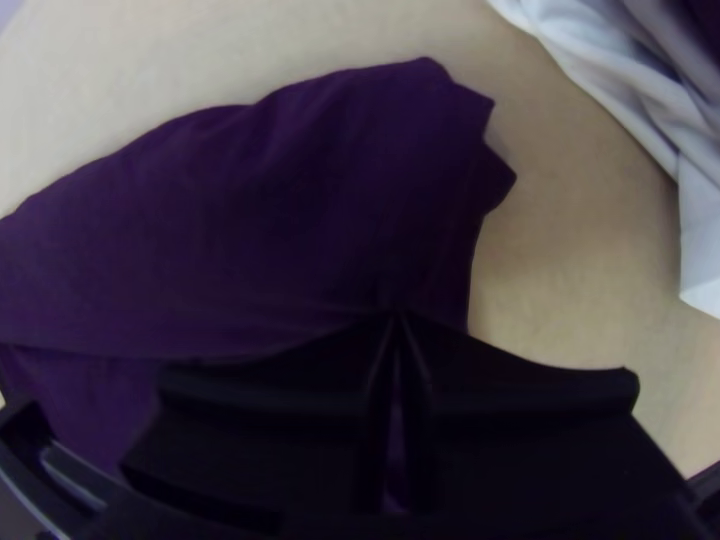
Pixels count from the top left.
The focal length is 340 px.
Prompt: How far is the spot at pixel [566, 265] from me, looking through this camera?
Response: 11.7 cm

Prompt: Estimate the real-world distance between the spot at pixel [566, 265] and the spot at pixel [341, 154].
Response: 9.5 cm

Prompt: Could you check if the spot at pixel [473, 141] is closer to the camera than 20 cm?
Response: yes

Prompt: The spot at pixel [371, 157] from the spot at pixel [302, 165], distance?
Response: 2.4 cm

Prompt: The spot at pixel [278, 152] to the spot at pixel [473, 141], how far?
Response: 6.5 cm

